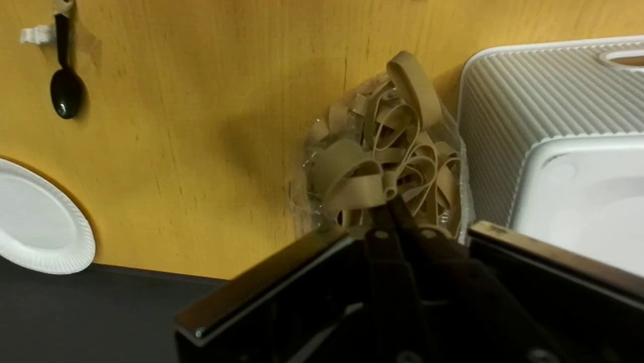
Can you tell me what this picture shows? A robot gripper reaches toward a clear plastic bag of tan rubber bands on a wooden surface, with a white plate and a black spoon to the left and a white plastic bin to the right.
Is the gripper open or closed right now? The gripper looks open, with its two fingers spread apart.
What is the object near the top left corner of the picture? A black plastic spoon.
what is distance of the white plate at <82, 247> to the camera Roughly 57.3 centimeters.
